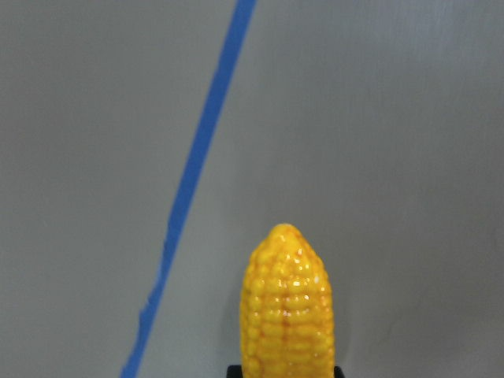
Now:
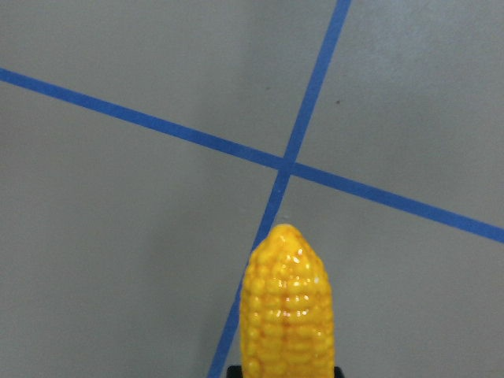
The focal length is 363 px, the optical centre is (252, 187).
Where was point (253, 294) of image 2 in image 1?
moved
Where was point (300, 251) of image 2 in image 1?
moved
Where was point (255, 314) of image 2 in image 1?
moved
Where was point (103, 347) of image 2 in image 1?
[108, 211]
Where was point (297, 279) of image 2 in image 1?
moved
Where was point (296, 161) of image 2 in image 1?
out of view
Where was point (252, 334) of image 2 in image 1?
moved
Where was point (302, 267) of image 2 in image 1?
moved
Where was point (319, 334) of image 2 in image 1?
moved
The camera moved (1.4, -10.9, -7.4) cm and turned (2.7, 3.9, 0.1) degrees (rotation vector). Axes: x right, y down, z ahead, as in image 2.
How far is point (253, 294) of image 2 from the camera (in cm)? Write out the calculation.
Match in image 1: it moved, so can't triangulate
Depth by eye ~ 13.6 cm
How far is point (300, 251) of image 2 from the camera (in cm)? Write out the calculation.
Match in image 1: it moved, so can't triangulate
Depth by eye ~ 14.0 cm
